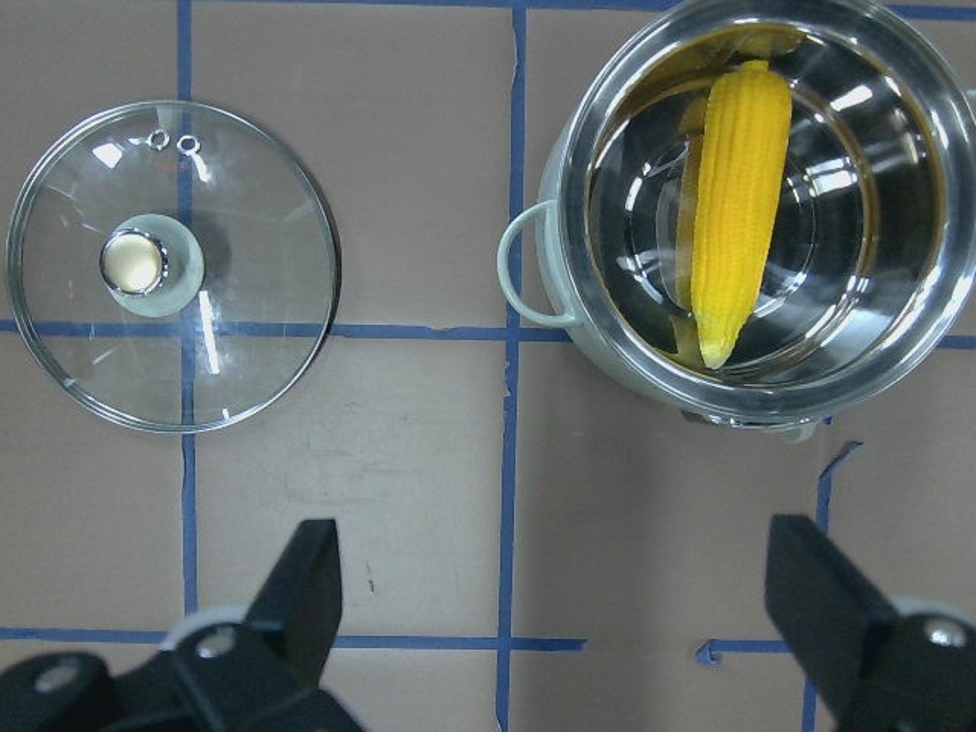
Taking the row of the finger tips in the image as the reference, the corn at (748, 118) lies above it.
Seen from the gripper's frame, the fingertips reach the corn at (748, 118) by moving 13 cm to the right, 13 cm up and 30 cm forward.
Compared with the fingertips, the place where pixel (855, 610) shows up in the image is lower.
